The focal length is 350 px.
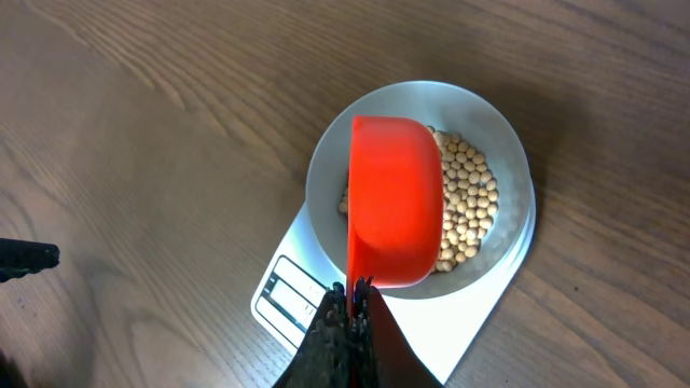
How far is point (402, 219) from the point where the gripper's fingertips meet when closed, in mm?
33

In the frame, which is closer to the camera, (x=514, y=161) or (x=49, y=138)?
(x=514, y=161)

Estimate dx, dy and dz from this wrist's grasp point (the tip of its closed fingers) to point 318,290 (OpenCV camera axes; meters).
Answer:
(-0.017, 0.039, 0.169)

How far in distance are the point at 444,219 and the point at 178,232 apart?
0.885 ft

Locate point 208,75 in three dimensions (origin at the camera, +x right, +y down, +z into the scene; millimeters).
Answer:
(-143, -125, 373)

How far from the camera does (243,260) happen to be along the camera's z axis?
1.046 feet

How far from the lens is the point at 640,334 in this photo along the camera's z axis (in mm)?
206

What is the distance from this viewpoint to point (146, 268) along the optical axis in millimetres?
363

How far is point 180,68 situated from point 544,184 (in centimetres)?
38.0

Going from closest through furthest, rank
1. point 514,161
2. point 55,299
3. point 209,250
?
1. point 514,161
2. point 209,250
3. point 55,299

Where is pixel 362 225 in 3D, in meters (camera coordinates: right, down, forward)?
(0.006, 0.009, 0.098)

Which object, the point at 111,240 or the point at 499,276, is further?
the point at 111,240

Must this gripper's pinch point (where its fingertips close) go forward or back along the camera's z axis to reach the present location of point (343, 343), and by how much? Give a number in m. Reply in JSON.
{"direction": "back", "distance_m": 0.026}

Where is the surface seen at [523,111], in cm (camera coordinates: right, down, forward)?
(13.1, -5.8, 25.0)

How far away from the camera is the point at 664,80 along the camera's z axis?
0.222 metres

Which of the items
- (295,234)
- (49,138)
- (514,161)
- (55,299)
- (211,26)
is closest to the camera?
(514,161)

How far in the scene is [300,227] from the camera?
27.6 cm

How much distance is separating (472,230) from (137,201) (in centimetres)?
35.2

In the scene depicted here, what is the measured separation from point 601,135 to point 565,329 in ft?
0.422

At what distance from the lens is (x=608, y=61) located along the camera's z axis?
23.5 cm

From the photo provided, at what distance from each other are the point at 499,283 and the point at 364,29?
9.28 inches

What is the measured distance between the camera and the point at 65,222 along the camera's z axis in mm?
426

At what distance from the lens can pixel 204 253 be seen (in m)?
0.337

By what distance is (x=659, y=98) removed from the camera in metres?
0.221

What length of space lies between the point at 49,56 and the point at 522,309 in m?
0.666

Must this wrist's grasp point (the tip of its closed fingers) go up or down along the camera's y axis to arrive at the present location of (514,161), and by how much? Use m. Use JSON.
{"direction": "up", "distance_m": 0.051}

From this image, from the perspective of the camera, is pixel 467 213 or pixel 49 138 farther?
pixel 49 138
